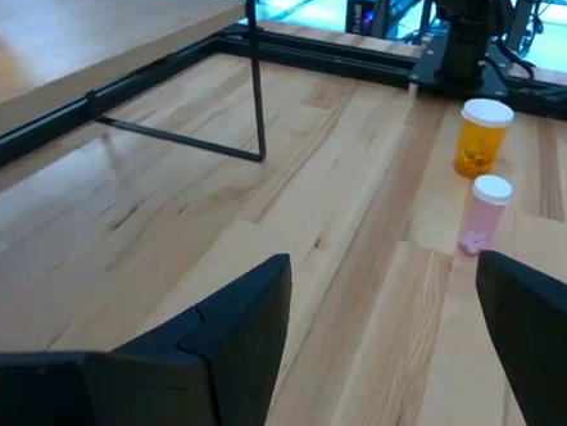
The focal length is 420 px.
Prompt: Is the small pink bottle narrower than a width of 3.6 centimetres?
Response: Yes

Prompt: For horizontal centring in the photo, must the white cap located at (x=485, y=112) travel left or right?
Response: left

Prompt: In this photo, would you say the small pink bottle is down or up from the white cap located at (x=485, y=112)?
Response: down

